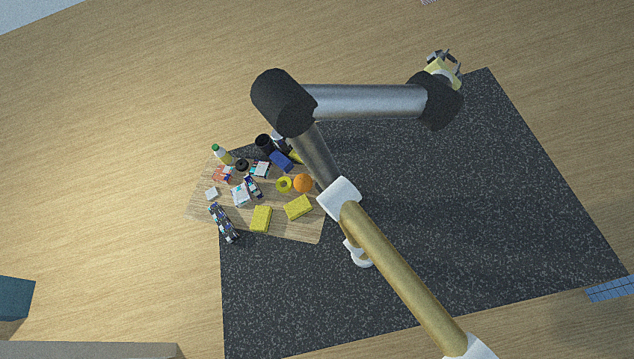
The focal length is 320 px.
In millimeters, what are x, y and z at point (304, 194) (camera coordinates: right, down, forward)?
(-48, 57, 1240)

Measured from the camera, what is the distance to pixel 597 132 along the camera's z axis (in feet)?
6.62

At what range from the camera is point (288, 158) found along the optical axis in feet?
4.31

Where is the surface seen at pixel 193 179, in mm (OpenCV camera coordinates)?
(-1027, -3, 2651)

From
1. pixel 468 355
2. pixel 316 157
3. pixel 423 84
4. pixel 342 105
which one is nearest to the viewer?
pixel 468 355

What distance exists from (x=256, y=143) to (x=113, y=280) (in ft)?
6.18

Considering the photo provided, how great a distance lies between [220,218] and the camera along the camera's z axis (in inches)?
50.41

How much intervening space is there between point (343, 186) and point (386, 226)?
54.9cm

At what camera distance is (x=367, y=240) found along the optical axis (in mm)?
609

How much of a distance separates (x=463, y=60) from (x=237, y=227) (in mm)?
2235

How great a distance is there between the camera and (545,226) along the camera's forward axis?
101.1 cm

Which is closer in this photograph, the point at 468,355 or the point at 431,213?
the point at 468,355

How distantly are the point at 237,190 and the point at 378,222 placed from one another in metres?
0.59

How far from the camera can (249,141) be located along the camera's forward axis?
8.810ft

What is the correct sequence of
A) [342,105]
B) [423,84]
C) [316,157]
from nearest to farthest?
[342,105] → [423,84] → [316,157]

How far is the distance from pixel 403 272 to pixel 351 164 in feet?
2.43

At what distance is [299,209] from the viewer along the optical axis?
121.7 cm

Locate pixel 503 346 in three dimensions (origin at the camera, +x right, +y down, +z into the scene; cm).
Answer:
(96.1, 86.1, 164.5)

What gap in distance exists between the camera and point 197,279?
7.332 feet

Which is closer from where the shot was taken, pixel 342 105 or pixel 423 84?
pixel 342 105

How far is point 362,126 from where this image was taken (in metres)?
1.35

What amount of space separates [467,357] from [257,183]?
1.01 m
